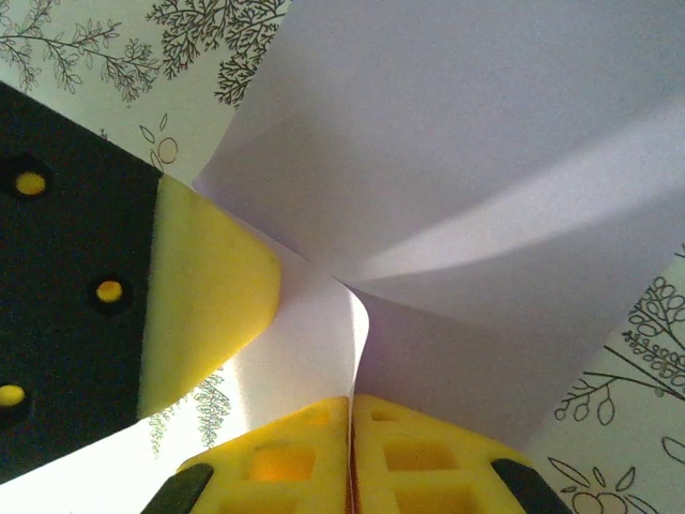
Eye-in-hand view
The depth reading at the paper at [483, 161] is 0.086 m.
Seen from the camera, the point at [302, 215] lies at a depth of 0.101 m.
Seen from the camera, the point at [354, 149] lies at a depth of 0.096 m.
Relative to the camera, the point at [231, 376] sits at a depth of 0.107 m.
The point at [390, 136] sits 0.093 m from the camera.
